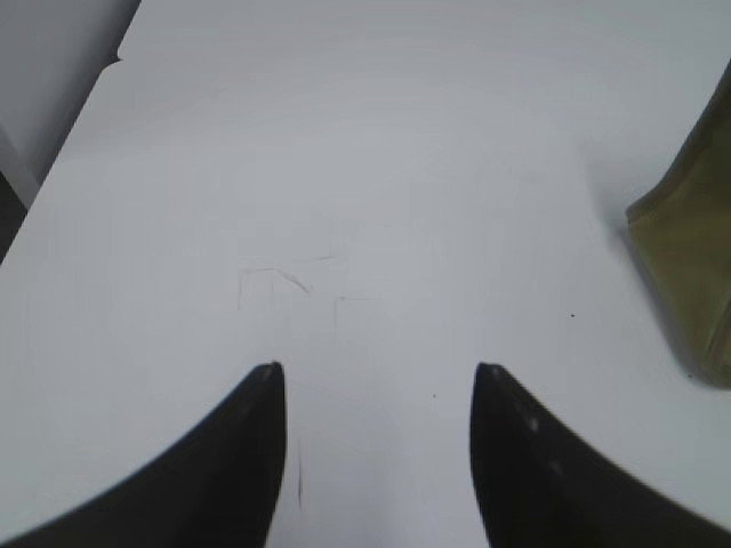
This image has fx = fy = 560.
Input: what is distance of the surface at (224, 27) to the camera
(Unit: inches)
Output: 28.0 inches
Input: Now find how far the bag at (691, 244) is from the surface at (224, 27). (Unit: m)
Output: 0.587 metres
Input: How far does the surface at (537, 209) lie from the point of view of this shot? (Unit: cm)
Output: 46.8 centimetres
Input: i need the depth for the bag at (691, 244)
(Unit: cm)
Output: 37.5 centimetres
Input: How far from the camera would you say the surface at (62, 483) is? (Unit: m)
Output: 0.331 metres
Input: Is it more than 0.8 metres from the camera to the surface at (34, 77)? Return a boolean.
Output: false
